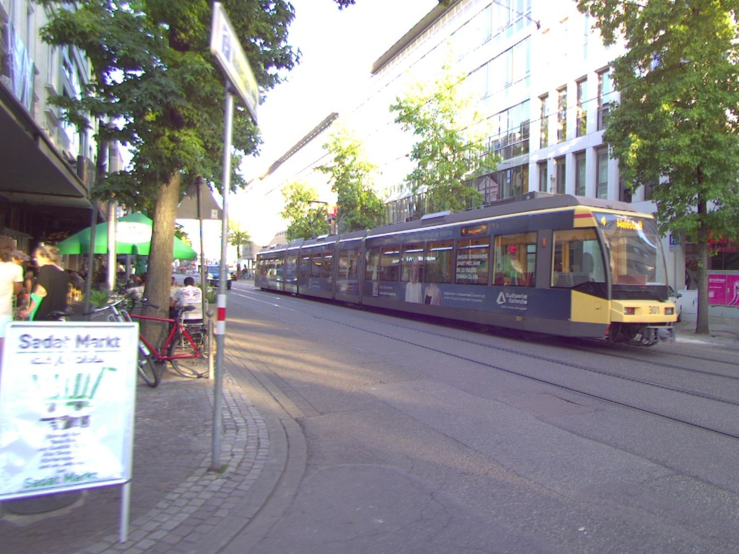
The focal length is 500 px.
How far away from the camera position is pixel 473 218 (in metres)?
13.6

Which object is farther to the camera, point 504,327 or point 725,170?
point 725,170

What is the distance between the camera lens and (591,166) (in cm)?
2315

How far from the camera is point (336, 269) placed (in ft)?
77.8

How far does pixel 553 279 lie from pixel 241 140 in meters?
7.02

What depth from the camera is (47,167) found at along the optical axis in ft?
39.2

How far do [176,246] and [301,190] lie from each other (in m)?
37.5

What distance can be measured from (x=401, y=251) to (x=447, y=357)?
28.8 feet

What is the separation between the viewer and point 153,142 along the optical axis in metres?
7.16

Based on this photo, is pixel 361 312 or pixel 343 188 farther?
pixel 343 188

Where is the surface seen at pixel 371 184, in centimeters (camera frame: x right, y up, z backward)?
(24, 737, -4178)

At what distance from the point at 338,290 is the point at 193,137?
16269 millimetres

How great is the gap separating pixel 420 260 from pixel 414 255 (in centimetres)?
25

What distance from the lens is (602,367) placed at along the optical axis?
26.7ft

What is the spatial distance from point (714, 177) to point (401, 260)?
32.0 feet

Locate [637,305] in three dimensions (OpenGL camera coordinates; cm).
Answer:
(525, -55, -946)

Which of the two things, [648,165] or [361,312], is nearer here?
[648,165]

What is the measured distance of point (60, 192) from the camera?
15.7 meters

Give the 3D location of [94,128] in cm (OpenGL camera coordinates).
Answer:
(-351, 184, -682)

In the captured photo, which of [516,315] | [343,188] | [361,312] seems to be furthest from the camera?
[343,188]

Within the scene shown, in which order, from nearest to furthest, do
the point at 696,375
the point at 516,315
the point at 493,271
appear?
the point at 696,375 → the point at 516,315 → the point at 493,271

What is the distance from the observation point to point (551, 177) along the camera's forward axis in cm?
2164

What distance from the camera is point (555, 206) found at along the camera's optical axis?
35.3 feet
